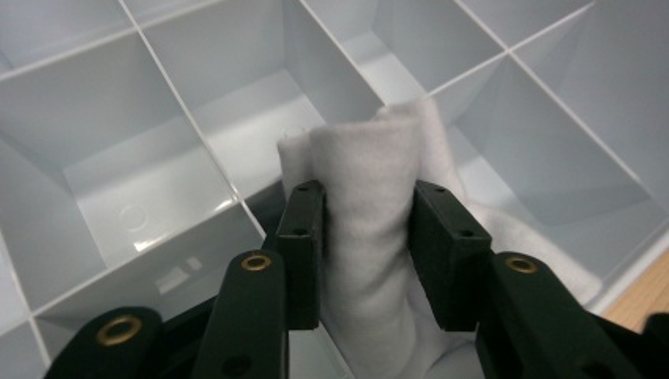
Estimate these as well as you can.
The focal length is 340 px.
[request] Find a rolled white cloth and give the pixel.
[reply] (366, 172)
[request] From this vantage point, how far off is the spot at pixel (507, 185)? Reply in plain English.
[reply] The picture puts the spot at pixel (507, 185) at a depth of 10.6 inches.
[request] How far does the spot at pixel (333, 239) lie from the point of view of this shot? Reply in plain English.
[reply] Measured from the camera, the spot at pixel (333, 239) is 4.0 inches away.
